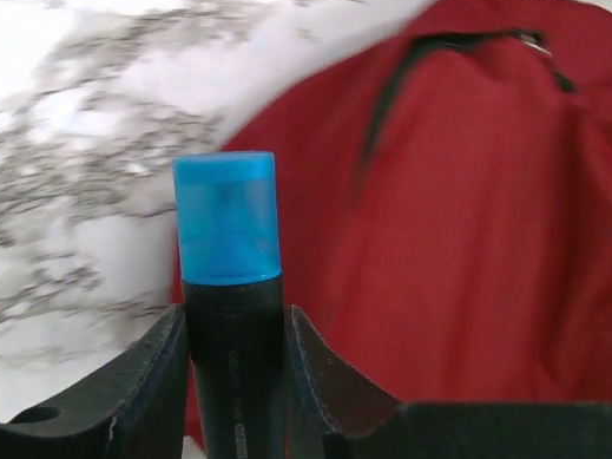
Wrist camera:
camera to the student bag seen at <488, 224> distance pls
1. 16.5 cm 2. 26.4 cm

2.

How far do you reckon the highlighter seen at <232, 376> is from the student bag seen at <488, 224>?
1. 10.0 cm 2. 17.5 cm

2.

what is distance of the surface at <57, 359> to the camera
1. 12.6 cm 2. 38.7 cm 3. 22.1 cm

3.

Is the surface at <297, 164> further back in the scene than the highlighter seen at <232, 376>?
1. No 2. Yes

2.

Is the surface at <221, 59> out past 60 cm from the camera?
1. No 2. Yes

1.

